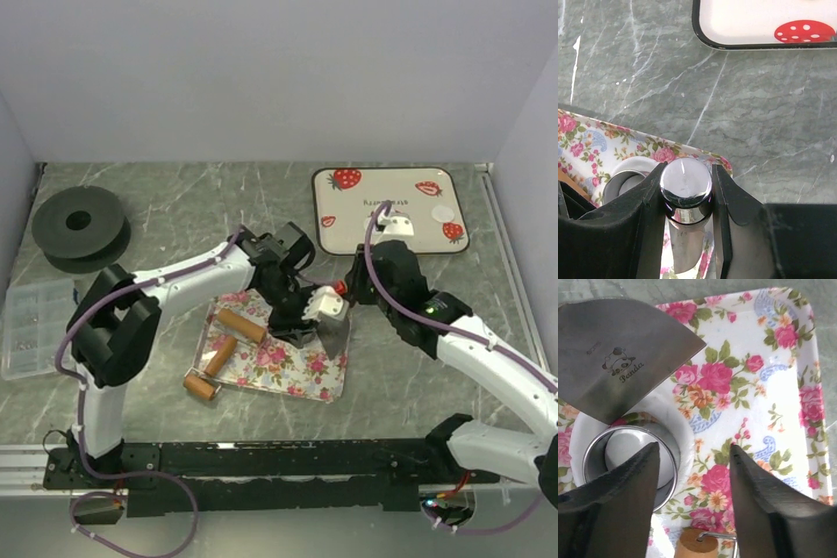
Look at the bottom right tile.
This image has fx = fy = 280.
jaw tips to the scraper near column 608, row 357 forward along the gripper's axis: 0.037 m
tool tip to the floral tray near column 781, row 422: 0.093 m
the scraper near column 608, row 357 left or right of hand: Left
